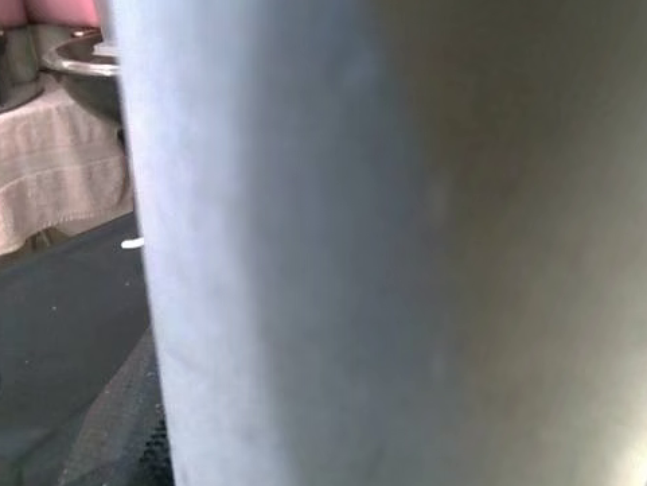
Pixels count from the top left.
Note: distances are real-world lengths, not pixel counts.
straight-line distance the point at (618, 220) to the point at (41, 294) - 38 cm
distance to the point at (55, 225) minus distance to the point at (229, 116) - 80 cm
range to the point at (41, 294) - 35 cm
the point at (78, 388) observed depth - 28 cm
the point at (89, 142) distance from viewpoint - 83 cm
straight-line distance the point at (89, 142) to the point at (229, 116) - 87 cm
